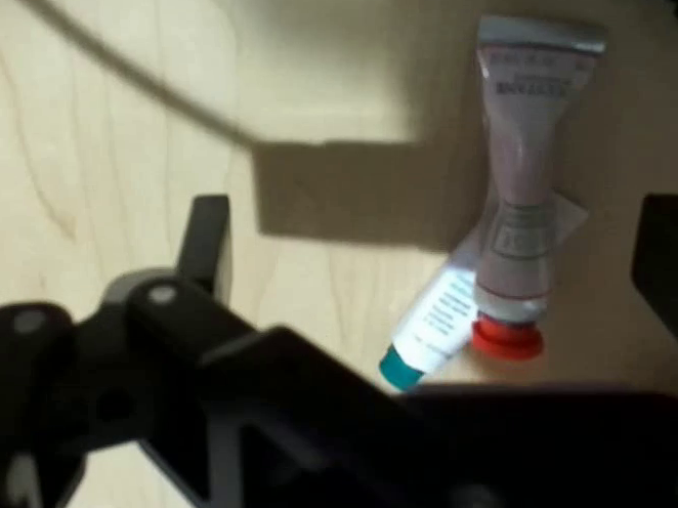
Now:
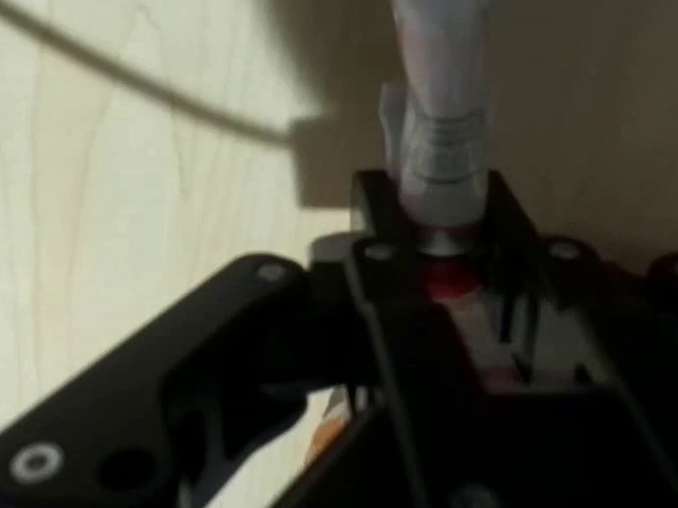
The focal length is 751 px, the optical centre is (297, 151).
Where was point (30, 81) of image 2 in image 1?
hidden
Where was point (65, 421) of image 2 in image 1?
on the gripper
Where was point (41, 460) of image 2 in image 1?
on the gripper
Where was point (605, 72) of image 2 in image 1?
out of view
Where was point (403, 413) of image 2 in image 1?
on the gripper
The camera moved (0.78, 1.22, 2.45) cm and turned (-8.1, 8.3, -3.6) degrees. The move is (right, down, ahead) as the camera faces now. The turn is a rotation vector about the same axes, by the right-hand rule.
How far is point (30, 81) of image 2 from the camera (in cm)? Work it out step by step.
Same point in image 1: hidden, so can't triangulate
Estimated depth ≈ 17.5 cm
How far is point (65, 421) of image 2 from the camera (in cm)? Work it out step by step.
Same point in image 1: it moves with the camera, so can't triangulate
Estimated depth ≈ 8.8 cm
